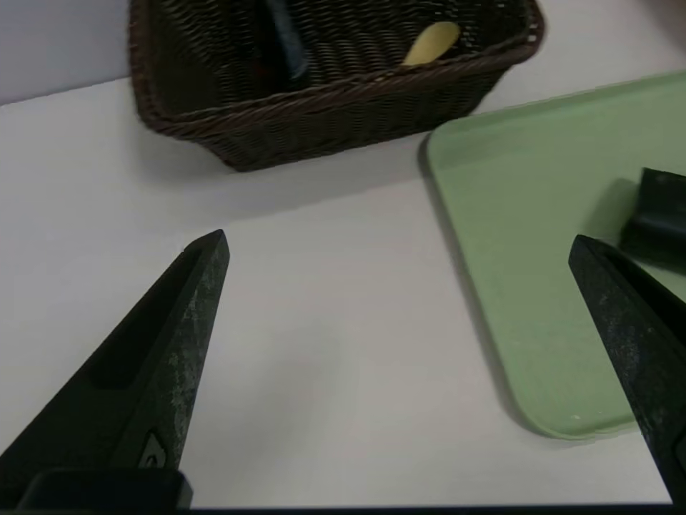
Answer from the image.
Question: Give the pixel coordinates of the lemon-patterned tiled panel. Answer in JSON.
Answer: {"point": null}

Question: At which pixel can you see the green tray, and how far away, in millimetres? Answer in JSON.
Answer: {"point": [539, 214], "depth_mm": 358}

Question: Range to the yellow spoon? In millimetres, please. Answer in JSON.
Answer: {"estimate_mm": 429}

